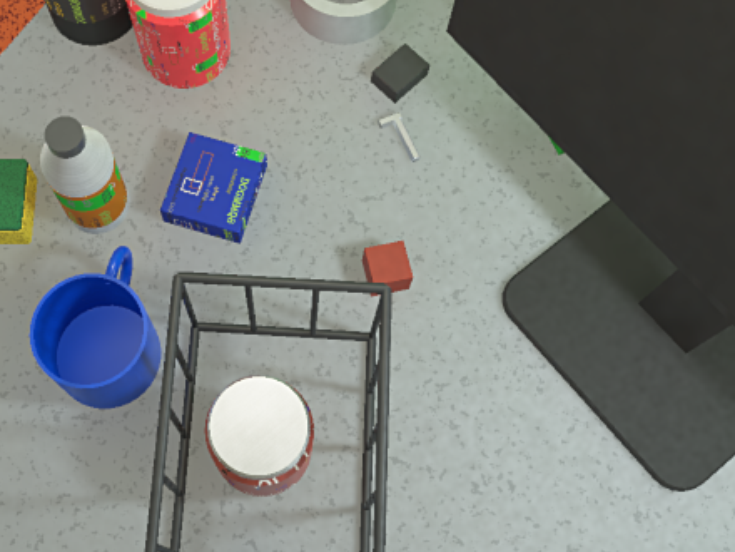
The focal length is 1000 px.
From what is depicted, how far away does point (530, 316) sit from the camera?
86.4 cm

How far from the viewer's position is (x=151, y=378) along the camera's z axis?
82.2 centimetres

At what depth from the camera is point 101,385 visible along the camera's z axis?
0.743m

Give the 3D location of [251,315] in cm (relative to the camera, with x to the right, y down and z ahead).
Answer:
(-9.2, 3.1, 79.3)

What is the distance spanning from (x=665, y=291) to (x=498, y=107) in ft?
0.755

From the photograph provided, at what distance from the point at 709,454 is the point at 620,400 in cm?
7.8

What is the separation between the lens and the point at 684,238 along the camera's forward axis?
2.402 ft

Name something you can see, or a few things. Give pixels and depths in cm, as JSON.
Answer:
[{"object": "bottle", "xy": [84, 176], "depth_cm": 76.7}, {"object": "jar", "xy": [259, 435], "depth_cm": 72.1}]

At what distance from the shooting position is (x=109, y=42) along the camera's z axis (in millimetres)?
927

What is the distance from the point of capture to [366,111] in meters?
0.924

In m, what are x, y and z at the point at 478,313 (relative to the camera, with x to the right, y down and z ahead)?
(0.094, 0.032, 0.872)

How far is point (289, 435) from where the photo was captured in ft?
2.371

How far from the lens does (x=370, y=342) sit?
848 millimetres
